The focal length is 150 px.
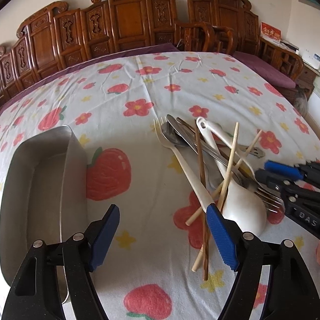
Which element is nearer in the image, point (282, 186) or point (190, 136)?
point (282, 186)

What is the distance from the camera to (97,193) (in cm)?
17.4

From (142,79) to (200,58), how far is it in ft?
0.85

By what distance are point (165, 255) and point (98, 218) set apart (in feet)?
0.28

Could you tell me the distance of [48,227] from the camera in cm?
14.4

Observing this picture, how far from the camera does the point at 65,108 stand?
11.38 inches

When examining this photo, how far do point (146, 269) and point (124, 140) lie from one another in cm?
17.4

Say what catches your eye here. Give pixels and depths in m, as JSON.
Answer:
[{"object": "steel tray", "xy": [40, 197], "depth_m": 0.168}, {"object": "flowered cloth", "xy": [188, 81], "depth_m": 0.320}]

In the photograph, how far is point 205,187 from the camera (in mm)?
170

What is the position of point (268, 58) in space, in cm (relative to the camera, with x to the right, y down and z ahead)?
(93.2, -90.7, 84.0)

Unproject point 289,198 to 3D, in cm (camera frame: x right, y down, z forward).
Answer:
(11.9, 3.3, 9.8)

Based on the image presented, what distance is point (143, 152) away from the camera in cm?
20.6

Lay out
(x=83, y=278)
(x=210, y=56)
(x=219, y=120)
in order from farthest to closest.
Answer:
(x=210, y=56) > (x=219, y=120) > (x=83, y=278)

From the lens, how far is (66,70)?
2.623 feet

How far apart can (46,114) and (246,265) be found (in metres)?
0.43

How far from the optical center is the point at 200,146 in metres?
0.19

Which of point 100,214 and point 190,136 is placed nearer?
point 100,214

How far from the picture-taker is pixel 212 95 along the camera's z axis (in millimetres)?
286
